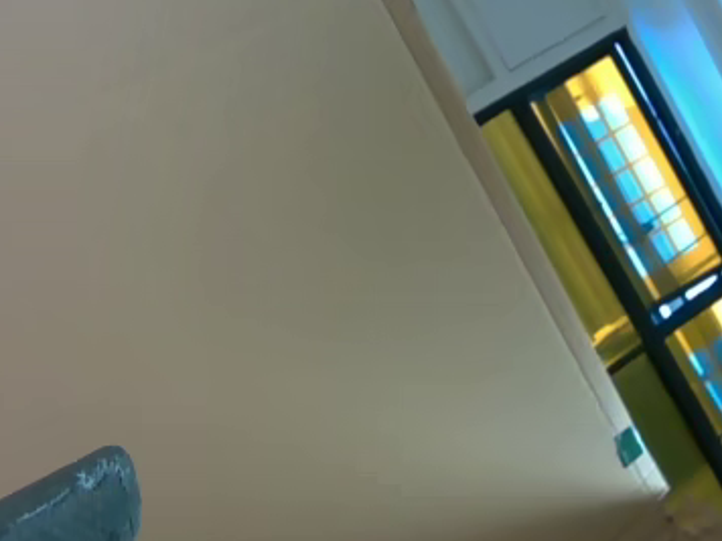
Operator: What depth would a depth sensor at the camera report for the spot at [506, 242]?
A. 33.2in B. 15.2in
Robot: A.
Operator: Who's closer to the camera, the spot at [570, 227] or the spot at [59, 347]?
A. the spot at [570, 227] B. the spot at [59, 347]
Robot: B.
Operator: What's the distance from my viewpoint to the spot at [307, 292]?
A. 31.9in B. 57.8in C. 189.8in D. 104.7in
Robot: A.
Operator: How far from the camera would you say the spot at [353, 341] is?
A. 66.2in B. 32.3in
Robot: B.
